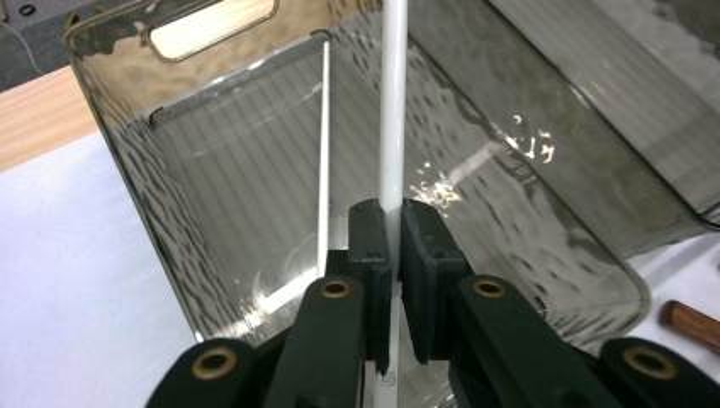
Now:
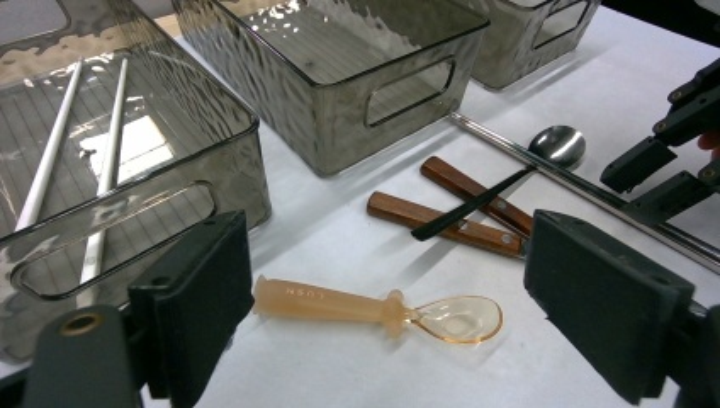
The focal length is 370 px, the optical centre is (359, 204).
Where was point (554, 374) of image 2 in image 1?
out of view
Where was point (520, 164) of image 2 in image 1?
out of view
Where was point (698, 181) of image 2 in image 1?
moved
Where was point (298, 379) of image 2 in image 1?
out of view
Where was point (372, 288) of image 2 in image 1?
out of view
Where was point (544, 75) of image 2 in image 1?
out of view
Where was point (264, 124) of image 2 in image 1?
hidden
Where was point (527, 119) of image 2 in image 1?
out of view
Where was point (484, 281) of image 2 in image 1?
out of view
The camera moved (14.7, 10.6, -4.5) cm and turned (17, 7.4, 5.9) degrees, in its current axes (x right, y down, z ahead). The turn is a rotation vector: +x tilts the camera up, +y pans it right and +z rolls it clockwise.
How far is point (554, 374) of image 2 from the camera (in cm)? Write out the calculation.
Match in image 1: out of view, so can't triangulate
Estimated depth: about 18.6 cm
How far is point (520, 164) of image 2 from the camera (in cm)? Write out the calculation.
Match in image 1: out of view, so can't triangulate
Estimated depth: about 28.3 cm
